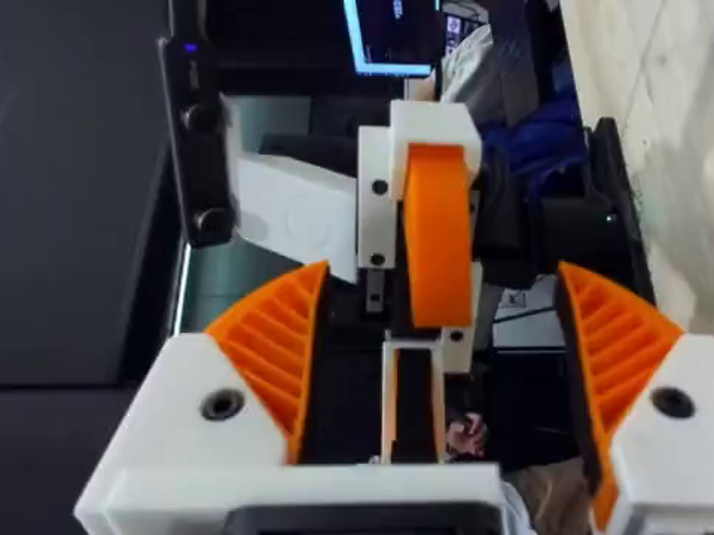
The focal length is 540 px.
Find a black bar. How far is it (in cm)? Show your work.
Location: (197, 141)
Edge pixels: (170, 126), (224, 119)
Apparent size = sqrt((224 - 170)**2 + (126 - 119)**2) = 54 px
Actual size ~ 2.9 cm
Distance from the camera = focal length * actual size / apparent size = 540 * 2.9 / 54 = 29.0 cm
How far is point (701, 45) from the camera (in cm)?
31.7
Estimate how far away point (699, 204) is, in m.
0.32
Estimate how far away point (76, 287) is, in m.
2.18
